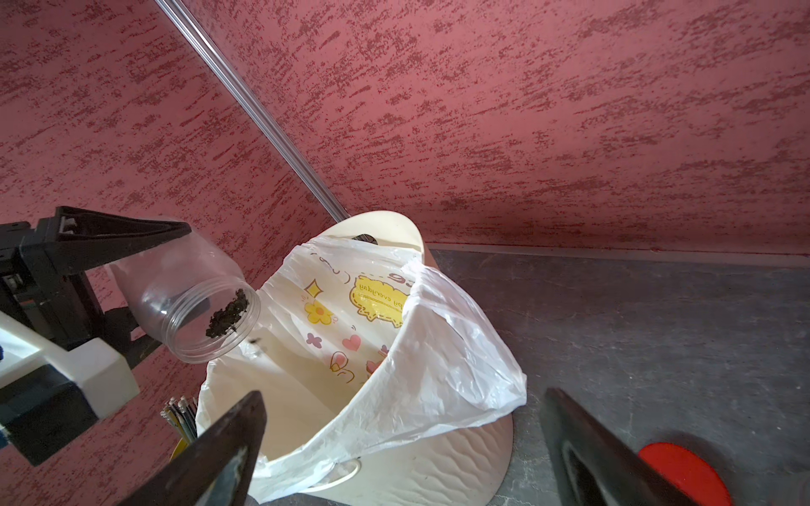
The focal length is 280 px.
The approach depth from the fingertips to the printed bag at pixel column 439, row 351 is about 8.3 centimetres.
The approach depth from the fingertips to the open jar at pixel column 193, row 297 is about 10.4 centimetres.
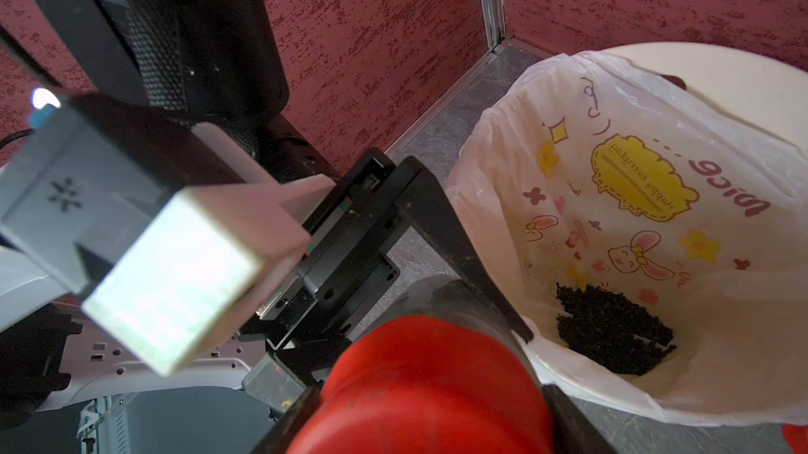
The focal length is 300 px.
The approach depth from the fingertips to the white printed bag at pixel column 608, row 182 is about 25.0 centimetres.
